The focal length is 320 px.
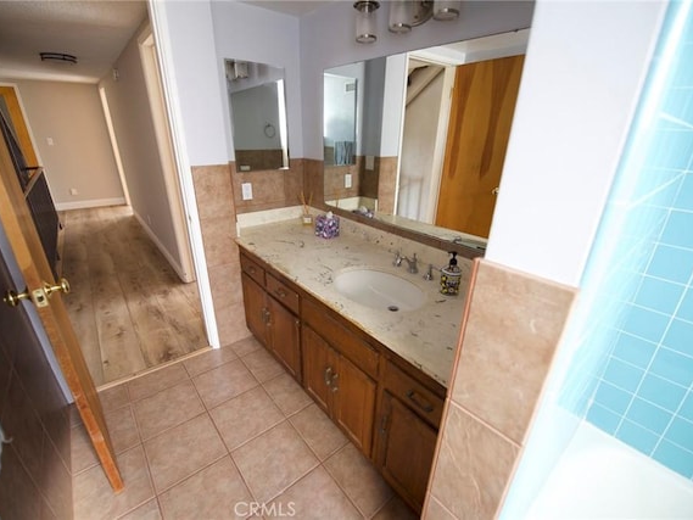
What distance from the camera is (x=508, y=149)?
51 centimetres

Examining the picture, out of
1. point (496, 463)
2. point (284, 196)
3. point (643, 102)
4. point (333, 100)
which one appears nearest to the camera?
point (643, 102)

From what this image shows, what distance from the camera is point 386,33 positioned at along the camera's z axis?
5.31 feet

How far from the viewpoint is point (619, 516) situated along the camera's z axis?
120 centimetres

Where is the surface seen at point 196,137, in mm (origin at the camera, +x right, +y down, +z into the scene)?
(-843, -693, 1802)

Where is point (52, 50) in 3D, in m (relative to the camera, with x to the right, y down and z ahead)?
(-2.90, -2.07, 3.15)

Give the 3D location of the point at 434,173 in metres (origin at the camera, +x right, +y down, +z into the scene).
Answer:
(0.44, -0.44, 1.62)

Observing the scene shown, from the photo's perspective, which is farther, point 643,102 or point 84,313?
point 84,313

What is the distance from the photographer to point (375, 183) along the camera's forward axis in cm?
191

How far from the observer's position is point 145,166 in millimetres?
3586

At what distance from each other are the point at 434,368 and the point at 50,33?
12.3ft

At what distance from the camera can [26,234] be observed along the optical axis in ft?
3.44

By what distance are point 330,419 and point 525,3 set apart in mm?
2007

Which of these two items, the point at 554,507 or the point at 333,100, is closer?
the point at 554,507

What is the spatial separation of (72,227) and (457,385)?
6.28m

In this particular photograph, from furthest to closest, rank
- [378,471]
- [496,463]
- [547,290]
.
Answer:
[378,471]
[496,463]
[547,290]

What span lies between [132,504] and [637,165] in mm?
1996

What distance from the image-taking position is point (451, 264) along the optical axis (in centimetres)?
142

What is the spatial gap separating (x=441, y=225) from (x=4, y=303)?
182 centimetres

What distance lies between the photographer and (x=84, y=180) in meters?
5.93

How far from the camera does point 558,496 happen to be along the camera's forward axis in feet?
3.72

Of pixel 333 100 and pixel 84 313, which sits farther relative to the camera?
pixel 84 313

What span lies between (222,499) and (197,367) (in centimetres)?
94
